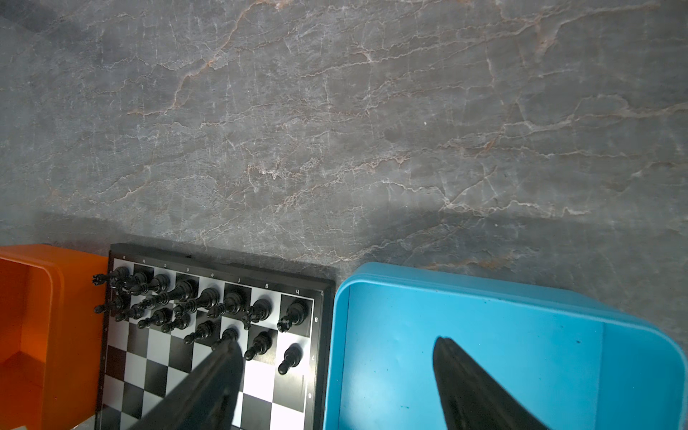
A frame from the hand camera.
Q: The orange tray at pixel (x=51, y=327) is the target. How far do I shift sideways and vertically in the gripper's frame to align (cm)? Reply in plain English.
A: The in-plane displacement from the gripper axis to the orange tray at pixel (x=51, y=327) amounts to 30.9 cm to the left and 13.5 cm down.
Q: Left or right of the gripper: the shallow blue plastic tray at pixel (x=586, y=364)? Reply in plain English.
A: To reach the shallow blue plastic tray at pixel (x=586, y=364), the hand has to go right.
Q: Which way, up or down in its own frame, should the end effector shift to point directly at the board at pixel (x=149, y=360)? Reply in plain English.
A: To aim directly at the board at pixel (x=149, y=360), the end effector must shift, in its own frame, down.
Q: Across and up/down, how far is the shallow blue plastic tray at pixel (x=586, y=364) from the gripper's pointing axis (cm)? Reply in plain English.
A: To center the shallow blue plastic tray at pixel (x=586, y=364) on the tool axis, the gripper moves 17.8 cm to the right and 7.8 cm down.
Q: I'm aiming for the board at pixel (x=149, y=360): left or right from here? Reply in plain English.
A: Aligning the TCP with the board at pixel (x=149, y=360) requires a shift to the left.
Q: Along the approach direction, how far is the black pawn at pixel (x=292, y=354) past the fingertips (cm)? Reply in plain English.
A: The approach depth from the fingertips to the black pawn at pixel (x=292, y=354) is about 7.5 cm.
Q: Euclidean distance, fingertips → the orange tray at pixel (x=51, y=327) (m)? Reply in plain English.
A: The distance from the fingertips to the orange tray at pixel (x=51, y=327) is 0.359 m.
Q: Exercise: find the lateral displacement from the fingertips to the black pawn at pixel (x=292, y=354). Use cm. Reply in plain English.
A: Lining my fingers up with the black pawn at pixel (x=292, y=354) takes a sideways move of 3.6 cm to the left.
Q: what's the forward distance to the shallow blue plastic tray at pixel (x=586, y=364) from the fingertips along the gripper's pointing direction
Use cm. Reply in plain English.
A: For the fingertips to be even with the shallow blue plastic tray at pixel (x=586, y=364), the arm must advance 4.3 cm.
